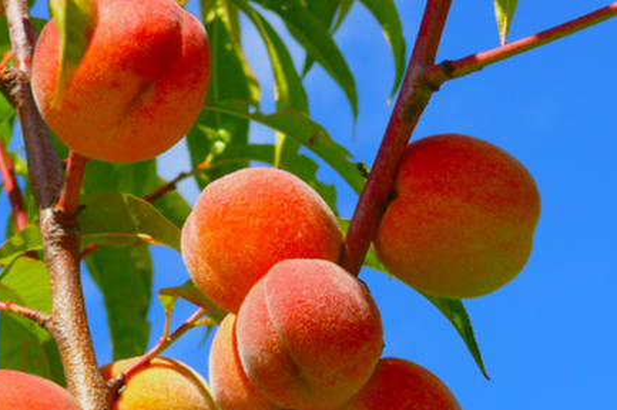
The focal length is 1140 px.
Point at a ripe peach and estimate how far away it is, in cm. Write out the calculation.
Position in the image: (458, 217)
Edge pixels: (415, 288), (499, 148)
Span in the image = sqrt((499 - 415)^2 + (288 - 148)^2) = 163 px
Actual span: about 6.0 cm
Depth = focal length * actual span / span in the image = 1140 * 6.0 / 163 = 42.0 cm
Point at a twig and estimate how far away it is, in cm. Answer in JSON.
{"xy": [3, 167], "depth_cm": 68.9}
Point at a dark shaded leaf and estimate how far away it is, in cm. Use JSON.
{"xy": [96, 229], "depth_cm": 53.1}
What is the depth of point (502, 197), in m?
0.421
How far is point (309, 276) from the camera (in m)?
0.397
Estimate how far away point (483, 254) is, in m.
0.422
